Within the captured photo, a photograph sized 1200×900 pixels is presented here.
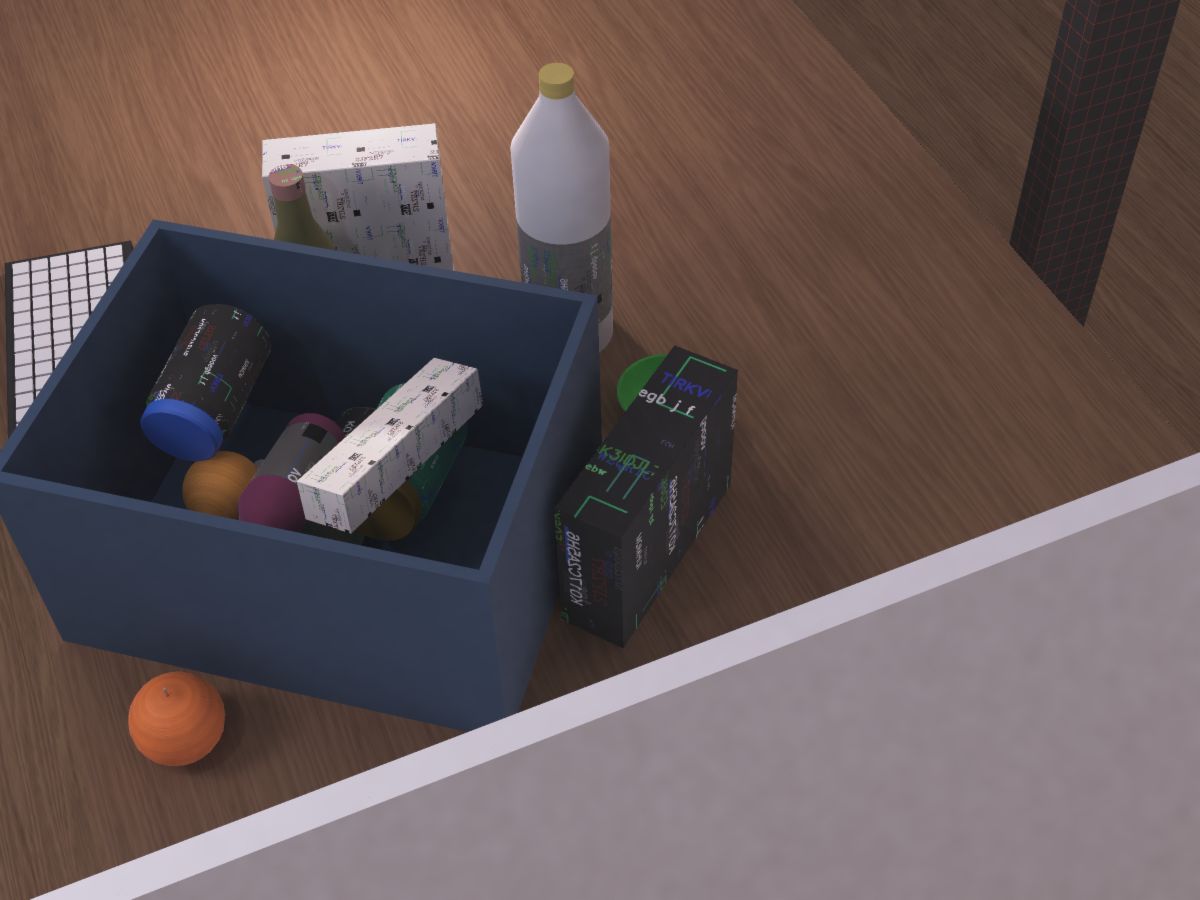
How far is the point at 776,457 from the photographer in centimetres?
149.5

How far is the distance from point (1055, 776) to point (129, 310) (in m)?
0.84

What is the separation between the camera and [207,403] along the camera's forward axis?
1319 millimetres

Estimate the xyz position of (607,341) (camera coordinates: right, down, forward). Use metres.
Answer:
(0.007, -0.107, 1.590)

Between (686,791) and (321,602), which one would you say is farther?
(321,602)

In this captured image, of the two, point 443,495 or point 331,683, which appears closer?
point 331,683

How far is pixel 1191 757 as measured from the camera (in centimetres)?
126.8

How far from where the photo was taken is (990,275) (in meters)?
1.65

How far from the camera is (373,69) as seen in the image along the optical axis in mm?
1892

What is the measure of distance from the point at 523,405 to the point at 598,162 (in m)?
0.23

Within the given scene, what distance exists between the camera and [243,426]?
5.019ft

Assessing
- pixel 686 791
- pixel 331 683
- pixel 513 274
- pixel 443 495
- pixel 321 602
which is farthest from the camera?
pixel 513 274

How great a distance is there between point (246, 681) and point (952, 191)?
909mm

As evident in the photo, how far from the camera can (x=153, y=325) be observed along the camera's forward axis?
1.41 m

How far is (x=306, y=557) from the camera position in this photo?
1176 millimetres

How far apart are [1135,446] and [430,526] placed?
0.66 meters

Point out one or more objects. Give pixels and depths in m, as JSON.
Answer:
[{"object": "jar", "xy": [205, 382], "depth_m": 1.326}, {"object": "box", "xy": [645, 495], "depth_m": 1.268}]

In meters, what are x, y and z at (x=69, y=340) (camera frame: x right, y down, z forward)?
(-0.525, -0.108, 1.589)
